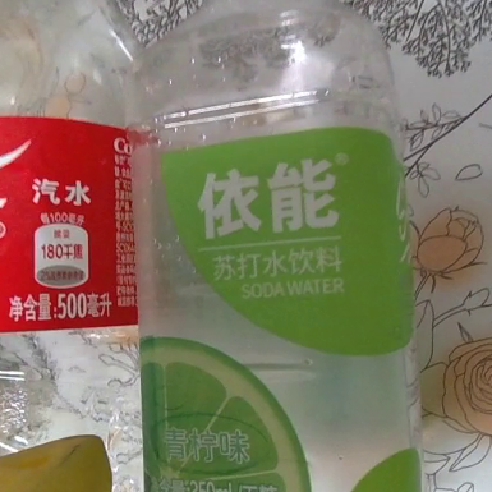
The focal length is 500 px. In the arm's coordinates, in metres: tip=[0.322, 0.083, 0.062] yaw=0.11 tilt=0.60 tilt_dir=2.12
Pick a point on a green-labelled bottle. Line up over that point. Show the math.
Green-labelled bottle: at (272, 343)
Where the gripper would land: (307, 455)
Offset right in the picture ~ -0.003 m
Offset up in the picture ~ 0.021 m
Picture right, in the arm's axes = (cos(yaw), sin(yaw)) = (cos(0.11), sin(0.11)) = (0.994, 0.110)
Picture up, in the arm's axes = (-sin(yaw), cos(yaw)) = (-0.110, 0.994)
Move = offset right * picture right + offset up * picture up = -0.003 * (0.994, 0.110) + 0.021 * (-0.110, 0.994) = (-0.005, 0.021) m
New position = tip + move = (0.322, 0.083) + (-0.005, 0.021) = (0.317, 0.104) m
Distance to move = sqrt((-0.005)**2 + 0.021**2) = 0.022 m
Already lined up (within 0.02 m)? 0.022 >= 0.02, so no
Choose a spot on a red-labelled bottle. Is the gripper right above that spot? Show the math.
Red-labelled bottle: at (17, 240)
Where the gripper would land: (307, 455)
Offset right in the picture ~ -0.057 m
Offset up in the picture ~ 0.041 m
Picture right, in the arm's axes = (cos(yaw), sin(yaw)) = (cos(0.11), sin(0.11)) = (0.994, 0.110)
Picture up, in the arm's axes = (-sin(yaw), cos(yaw)) = (-0.110, 0.994)
Move = offset right * picture right + offset up * picture up = -0.057 * (0.994, 0.110) + 0.041 * (-0.110, 0.994) = (-0.061, 0.034) m
New position = tip + move = (0.322, 0.083) + (-0.061, 0.034) = (0.261, 0.117) m
Distance to move = sqrt((-0.061)**2 + 0.034**2) = 0.070 m
Lined up (within 0.02 m)? 0.070 >= 0.02, so no
